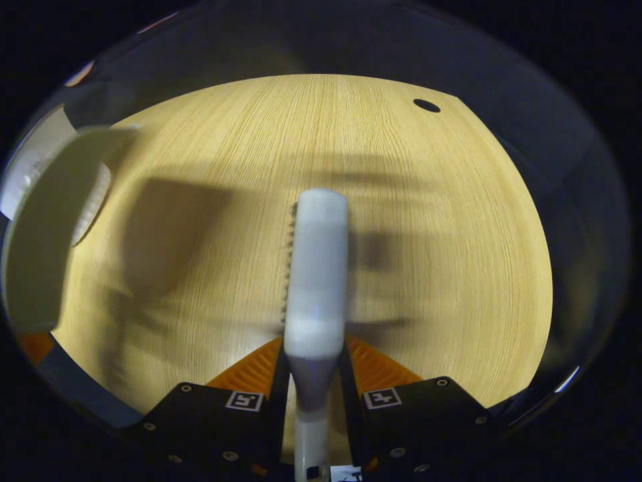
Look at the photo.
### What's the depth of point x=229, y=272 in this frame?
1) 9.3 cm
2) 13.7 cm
2

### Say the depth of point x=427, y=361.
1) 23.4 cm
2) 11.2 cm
2

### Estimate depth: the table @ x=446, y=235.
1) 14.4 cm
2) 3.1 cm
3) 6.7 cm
1

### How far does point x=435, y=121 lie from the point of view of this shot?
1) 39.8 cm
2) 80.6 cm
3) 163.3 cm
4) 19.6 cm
4

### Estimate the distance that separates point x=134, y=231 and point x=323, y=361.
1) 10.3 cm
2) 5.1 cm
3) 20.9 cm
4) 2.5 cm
3

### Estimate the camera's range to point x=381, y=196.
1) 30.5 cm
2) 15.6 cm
2

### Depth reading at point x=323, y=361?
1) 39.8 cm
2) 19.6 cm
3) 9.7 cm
3

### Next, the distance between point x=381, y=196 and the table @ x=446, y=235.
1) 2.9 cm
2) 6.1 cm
2

